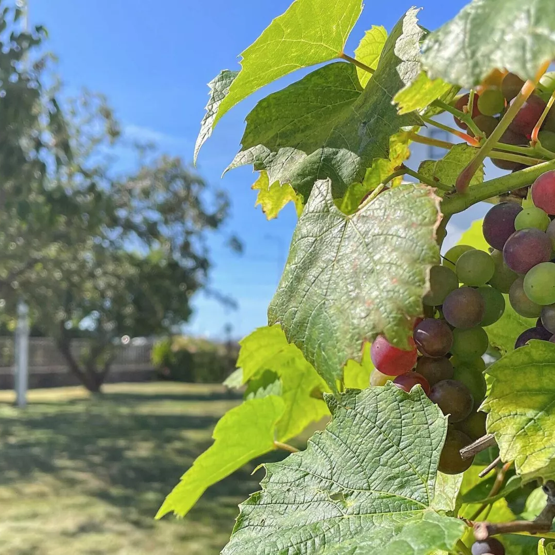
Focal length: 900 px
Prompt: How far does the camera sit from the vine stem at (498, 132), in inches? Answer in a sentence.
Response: The depth is 10.3 inches.

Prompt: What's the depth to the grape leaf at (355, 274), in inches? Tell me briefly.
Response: Somewhere near 10.3 inches.

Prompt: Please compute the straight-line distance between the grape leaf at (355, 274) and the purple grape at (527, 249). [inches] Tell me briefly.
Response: Somewhere around 2.2 inches.

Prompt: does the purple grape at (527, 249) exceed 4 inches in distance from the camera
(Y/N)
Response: Y.

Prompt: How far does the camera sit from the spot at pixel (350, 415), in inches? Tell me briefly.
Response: Close to 11.8 inches.

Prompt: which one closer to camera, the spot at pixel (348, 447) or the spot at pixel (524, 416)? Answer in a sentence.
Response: It looks like the spot at pixel (524, 416) is nearer.

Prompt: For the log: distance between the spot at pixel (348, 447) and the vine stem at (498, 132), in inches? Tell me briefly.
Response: ~4.4 inches

